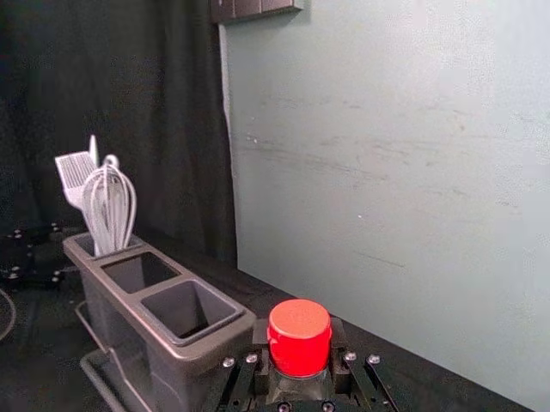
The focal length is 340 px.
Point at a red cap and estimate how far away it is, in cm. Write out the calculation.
Pixel: (298, 330)
Endpoints: (299, 299), (299, 377)
Size in the image = 377 - 299 = 78 px
Actual size ~ 3.0 cm
Distance = focal length * actual size / size in the image = 340 * 3.0 / 78 = 13.1 cm
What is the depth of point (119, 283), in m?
0.29
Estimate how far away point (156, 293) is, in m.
0.25
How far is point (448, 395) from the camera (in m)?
0.35
